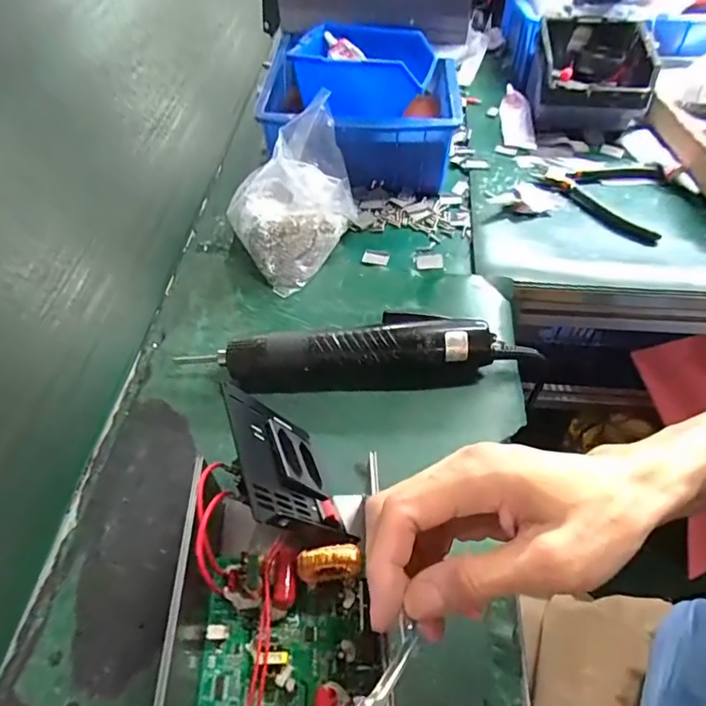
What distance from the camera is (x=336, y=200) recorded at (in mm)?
430

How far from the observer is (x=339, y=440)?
13.94 inches

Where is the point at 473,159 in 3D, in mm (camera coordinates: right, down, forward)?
(136, -218, 564)

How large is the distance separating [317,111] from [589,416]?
91.1 cm

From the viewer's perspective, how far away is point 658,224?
49.3 centimetres

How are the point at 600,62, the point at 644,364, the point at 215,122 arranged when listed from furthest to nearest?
the point at 215,122, the point at 644,364, the point at 600,62

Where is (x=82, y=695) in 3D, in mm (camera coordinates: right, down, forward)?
(-142, 180, 263)

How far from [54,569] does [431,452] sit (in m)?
0.249

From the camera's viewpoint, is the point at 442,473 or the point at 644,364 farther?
the point at 644,364

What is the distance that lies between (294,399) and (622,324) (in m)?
0.327

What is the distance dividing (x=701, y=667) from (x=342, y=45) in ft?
1.997

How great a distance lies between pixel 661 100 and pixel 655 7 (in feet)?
0.481

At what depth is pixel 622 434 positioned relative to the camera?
1067mm

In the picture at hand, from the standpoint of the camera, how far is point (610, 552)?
0.676 feet

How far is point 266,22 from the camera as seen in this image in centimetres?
58.0

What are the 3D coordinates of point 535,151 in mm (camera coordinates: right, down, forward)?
(209, -231, 574)

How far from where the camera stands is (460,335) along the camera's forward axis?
37.2 cm

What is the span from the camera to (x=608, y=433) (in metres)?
1.069

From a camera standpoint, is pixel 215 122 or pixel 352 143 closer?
pixel 352 143

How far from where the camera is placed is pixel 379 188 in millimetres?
524

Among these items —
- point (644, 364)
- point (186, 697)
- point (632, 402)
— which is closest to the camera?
point (186, 697)

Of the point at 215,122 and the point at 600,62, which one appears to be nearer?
the point at 600,62

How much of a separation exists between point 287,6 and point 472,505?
0.570m
